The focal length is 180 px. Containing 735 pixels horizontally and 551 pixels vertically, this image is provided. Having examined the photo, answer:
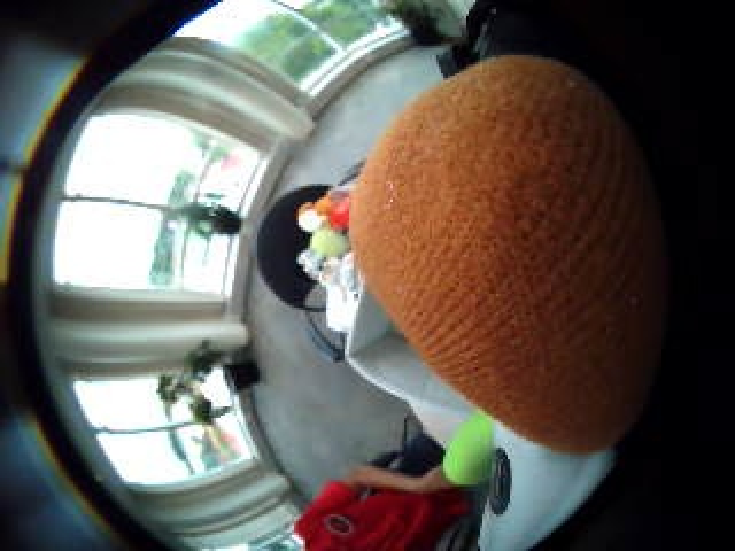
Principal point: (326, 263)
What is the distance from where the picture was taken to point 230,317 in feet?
5.32

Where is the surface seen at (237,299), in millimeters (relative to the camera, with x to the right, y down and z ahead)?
(-893, 360, 1657)

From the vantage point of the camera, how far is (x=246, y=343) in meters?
1.61

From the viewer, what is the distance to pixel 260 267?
2.005 ft

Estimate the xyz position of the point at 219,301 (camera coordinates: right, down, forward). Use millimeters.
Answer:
(-1094, 389, 1625)

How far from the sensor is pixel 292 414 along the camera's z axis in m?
1.17

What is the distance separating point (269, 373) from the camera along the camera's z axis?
4.537ft

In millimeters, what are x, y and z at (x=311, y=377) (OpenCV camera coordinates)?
(-107, 794, 1103)

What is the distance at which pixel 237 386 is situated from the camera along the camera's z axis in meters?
1.26

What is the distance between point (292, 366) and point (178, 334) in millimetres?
1001

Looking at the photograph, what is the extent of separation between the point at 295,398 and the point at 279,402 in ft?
0.87

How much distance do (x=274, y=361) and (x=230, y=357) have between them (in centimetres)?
51.8

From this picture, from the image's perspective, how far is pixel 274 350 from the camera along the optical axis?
136.9cm

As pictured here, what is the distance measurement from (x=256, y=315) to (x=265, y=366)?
479 mm

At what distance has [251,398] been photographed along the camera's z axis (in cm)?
154.9

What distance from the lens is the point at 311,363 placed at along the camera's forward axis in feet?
3.69
